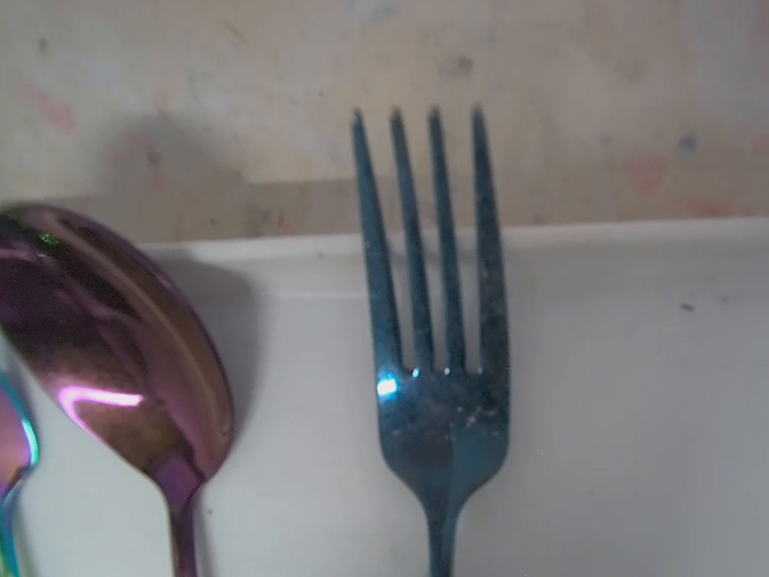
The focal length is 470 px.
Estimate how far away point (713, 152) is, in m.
0.073
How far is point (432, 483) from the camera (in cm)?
7.9
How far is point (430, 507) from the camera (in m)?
0.080
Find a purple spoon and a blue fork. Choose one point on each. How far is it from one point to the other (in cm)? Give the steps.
Purple spoon: at (101, 324), depth ~ 7.6 cm
Blue fork: at (458, 446), depth ~ 7.7 cm
Gap across the image ~ 6.1 cm
Depth gap = 7.7 - 7.6 = 0.1 cm
Total distance = sqrt(gap across the image**2 + depth gap**2) = sqrt(6.1**2 + 0.1**2) = 6.1 cm
